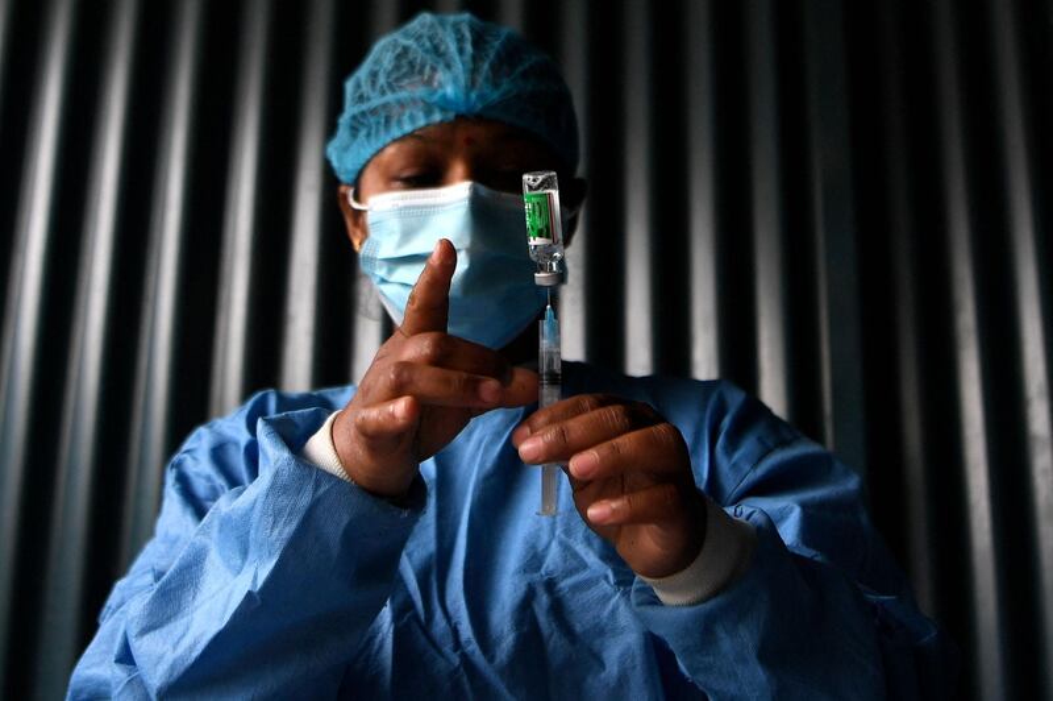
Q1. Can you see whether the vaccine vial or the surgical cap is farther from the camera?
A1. The surgical cap is the more distant one.

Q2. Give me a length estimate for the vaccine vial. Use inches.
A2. Around 2.5in long.

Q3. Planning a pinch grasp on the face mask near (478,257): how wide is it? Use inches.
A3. 6.0in wide.

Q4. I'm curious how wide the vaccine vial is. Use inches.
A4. About 0.8in.

